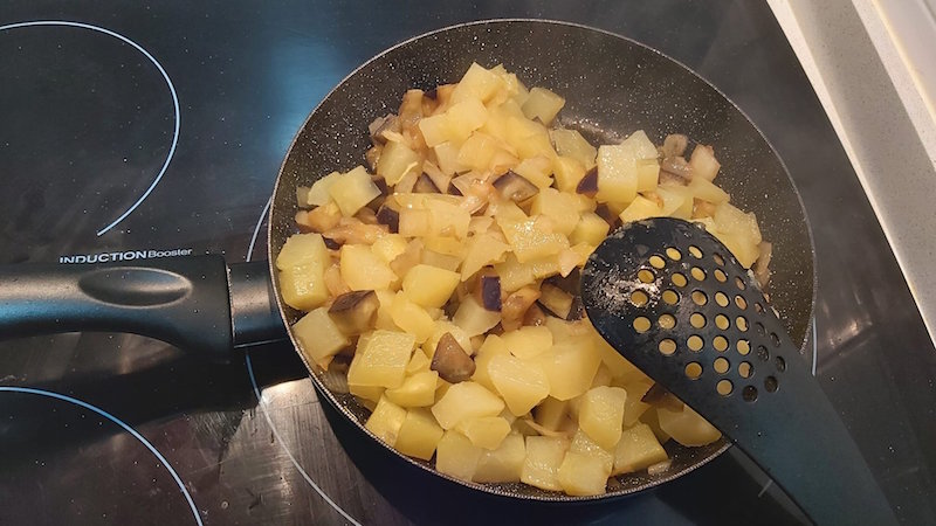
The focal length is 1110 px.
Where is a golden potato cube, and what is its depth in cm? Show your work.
Position in the image: (466, 403)
Edge pixels: (432, 412), (500, 398)
Span in the image = sqrt((500 - 432)^2 + (412 - 398)^2) = 69 px
Physical span: about 3.2 cm
Distance from the camera = focal length * physical span / span in the image = 1110 * 3.2 / 69 = 51.5 cm
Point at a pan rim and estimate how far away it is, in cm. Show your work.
Position in the image: (426, 466)
Edge pixels: (272, 195), (805, 345)
Span in the image = sqrt((805 - 272)^2 + (345 - 195)^2) = 554 px
Physical span: about 24.8 cm
Distance from the camera = focal length * physical span / span in the image = 1110 * 24.8 / 554 = 49.7 cm
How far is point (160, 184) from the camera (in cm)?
60.5
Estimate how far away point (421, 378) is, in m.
0.52
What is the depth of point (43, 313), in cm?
49.2
